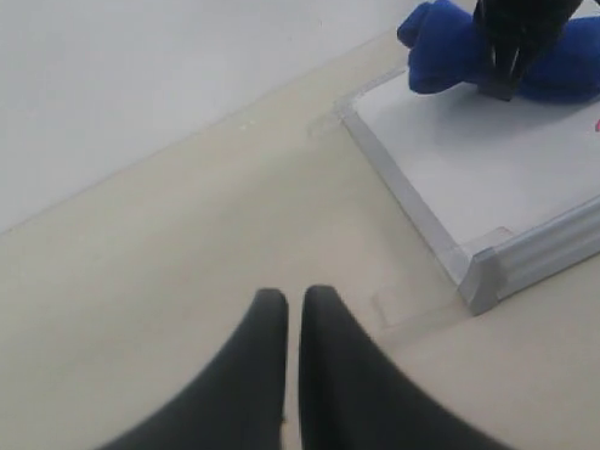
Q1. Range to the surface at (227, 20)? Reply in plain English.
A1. The surface at (227, 20) lies at roughly 64.1 centimetres from the camera.

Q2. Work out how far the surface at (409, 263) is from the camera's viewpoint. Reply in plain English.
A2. From the viewpoint of this photo, the surface at (409, 263) is 38.4 centimetres away.

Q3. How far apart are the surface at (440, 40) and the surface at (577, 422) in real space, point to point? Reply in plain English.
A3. Straight-line distance, the surface at (440, 40) to the surface at (577, 422): 27.4 centimetres.

